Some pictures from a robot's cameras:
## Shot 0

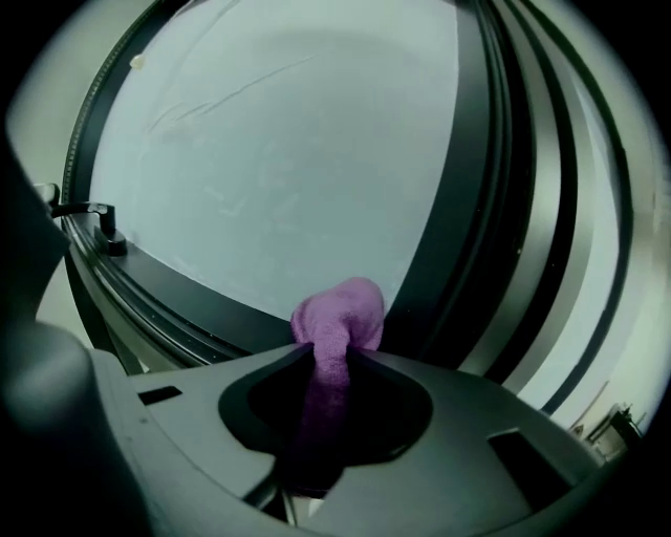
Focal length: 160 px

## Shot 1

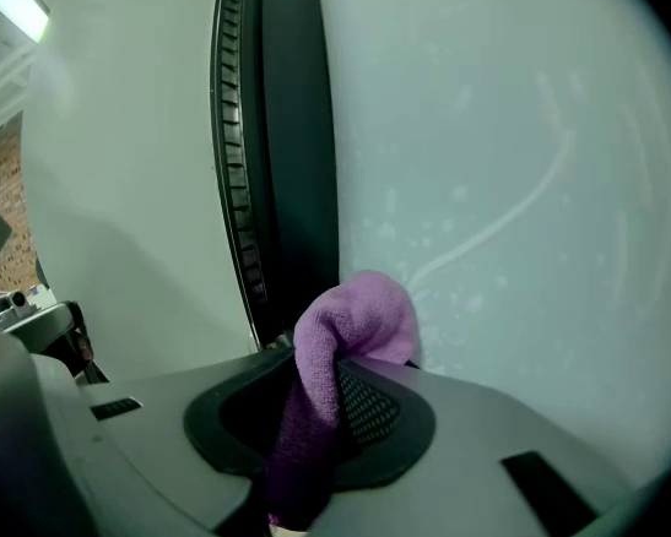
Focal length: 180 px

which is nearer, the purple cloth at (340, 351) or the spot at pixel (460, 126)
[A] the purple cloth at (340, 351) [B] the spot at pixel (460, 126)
B
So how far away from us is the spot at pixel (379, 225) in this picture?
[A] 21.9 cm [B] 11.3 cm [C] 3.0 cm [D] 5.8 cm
B
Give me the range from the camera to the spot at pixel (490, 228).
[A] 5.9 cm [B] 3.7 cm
A
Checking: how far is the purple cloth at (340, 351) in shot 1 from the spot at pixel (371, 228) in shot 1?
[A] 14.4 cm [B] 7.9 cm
B
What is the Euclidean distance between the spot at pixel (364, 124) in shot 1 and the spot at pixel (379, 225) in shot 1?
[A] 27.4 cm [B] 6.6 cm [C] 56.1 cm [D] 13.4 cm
B
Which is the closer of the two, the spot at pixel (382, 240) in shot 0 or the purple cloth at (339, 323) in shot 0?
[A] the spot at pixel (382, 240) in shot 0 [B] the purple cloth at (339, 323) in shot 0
B
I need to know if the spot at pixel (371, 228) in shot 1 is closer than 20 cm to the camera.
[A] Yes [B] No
A
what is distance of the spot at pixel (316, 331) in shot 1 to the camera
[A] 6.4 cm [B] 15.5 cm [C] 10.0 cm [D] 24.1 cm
C
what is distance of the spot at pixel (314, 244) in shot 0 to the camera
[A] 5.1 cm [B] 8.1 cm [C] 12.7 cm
C
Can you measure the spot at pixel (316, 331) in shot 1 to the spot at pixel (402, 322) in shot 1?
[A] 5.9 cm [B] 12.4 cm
A
